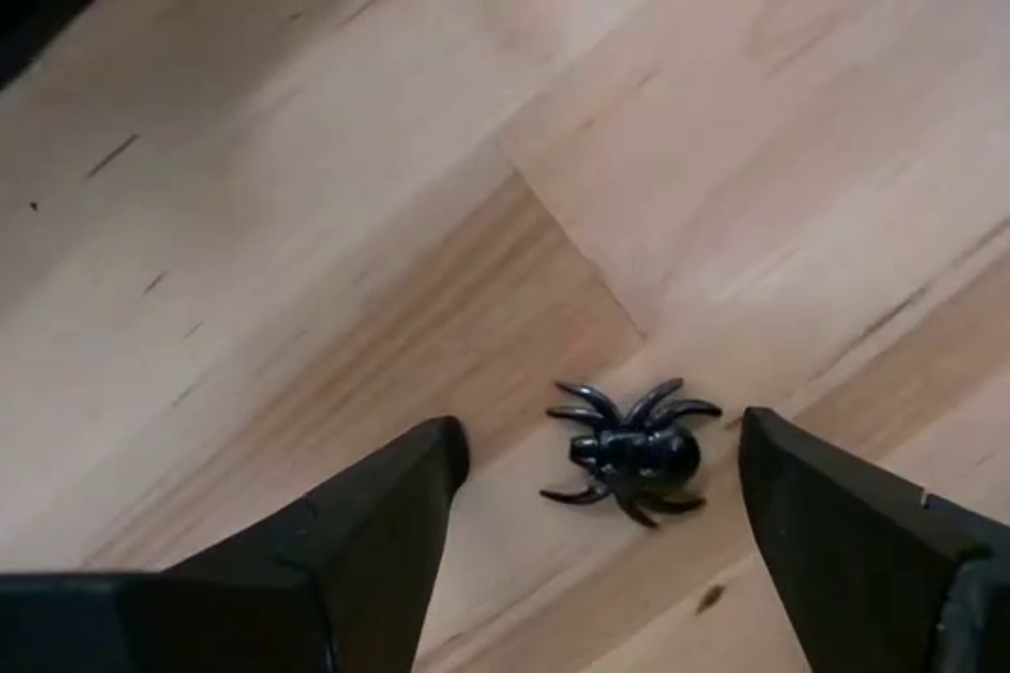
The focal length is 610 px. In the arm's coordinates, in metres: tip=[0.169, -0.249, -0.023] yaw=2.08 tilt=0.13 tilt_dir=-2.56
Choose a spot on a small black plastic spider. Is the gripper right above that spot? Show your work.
Small black plastic spider: pixel (631, 450)
Where the gripper would land: (603, 440)
Error right in the image ≈ 0.003 m
Error up in the image ≈ 0.005 m
Image right, in the arm's axes = (cos(yaw), sin(yaw)) = (cos(2.08), sin(2.08)) = (-0.487, 0.873)
Image up, in the arm's axes = (-sin(yaw), cos(yaw)) = (-0.873, -0.487)
Move = error right * image right + error up * image up = 0.003 * (-0.487, 0.873) + 0.005 * (-0.873, -0.487) = (-0.006, 0.000) m
Goal = tip + move = (0.169, -0.249) + (-0.006, 0.000) = (0.163, -0.249) m
Distance to move = sqrt((-0.006)^2 + 0.000^2) = 0.006 m
Lined up (within 0.02 m)? 0.006 < 0.02, so yes
